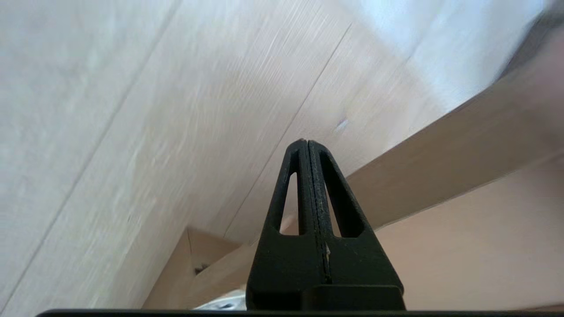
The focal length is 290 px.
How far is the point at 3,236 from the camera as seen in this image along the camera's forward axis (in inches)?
13.78

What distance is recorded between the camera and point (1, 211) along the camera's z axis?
341mm

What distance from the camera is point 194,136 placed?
0.392 m
